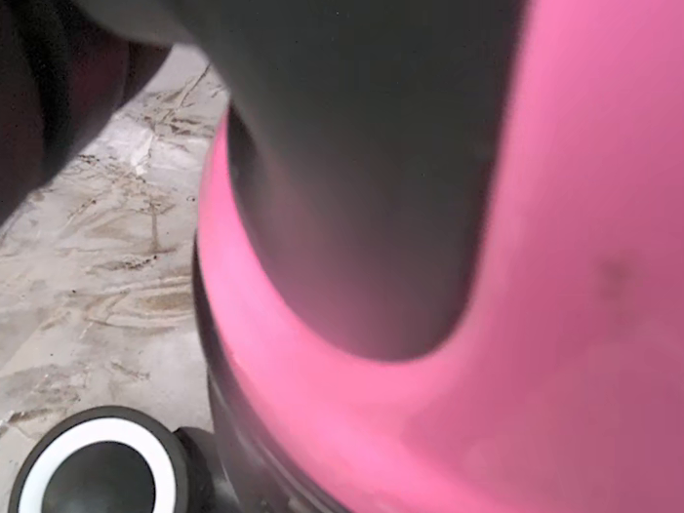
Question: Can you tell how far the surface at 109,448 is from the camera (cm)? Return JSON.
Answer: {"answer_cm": 18.1}

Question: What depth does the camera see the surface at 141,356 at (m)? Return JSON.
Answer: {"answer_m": 0.262}

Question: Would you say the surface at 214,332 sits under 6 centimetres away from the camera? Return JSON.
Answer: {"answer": false}

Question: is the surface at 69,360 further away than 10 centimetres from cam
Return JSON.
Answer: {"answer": true}

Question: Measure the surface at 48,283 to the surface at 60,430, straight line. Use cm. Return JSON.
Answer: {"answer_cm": 12.1}

